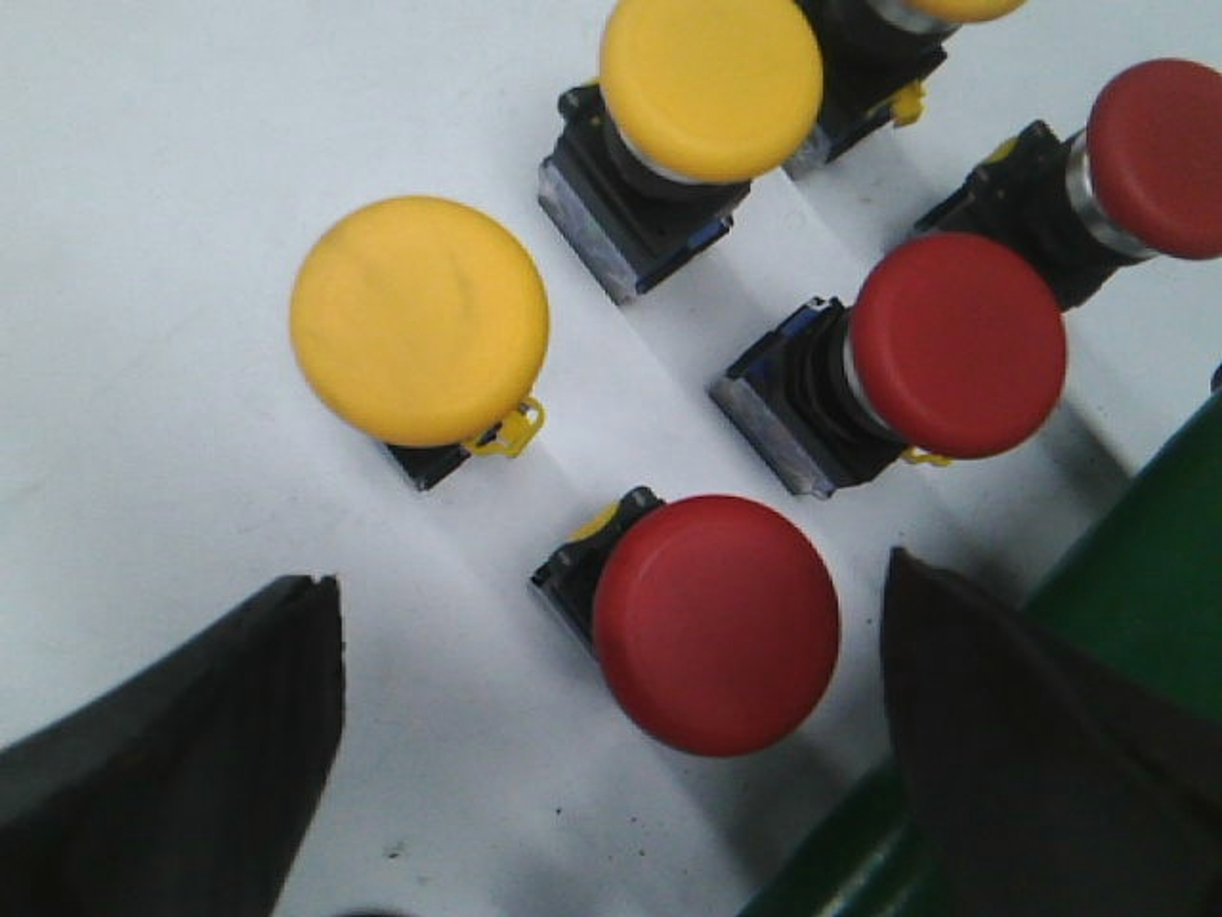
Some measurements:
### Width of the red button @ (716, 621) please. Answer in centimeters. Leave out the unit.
3.8

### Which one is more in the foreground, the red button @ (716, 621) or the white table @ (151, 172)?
red button

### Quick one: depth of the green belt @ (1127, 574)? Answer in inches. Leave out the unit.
6.5

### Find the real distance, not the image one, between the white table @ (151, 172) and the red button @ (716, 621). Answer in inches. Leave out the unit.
6.2

